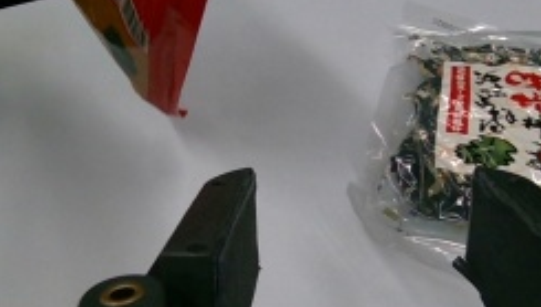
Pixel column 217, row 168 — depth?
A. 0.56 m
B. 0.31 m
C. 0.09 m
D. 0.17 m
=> B.
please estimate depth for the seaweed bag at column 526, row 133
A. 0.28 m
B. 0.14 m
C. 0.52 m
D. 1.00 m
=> A.
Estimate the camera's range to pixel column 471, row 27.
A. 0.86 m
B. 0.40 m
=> B.
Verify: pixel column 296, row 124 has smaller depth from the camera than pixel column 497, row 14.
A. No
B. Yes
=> B.
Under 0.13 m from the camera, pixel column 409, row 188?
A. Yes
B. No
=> B.
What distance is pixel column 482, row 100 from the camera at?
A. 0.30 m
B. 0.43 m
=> A.
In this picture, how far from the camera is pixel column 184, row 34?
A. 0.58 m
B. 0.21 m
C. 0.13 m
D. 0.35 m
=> B.
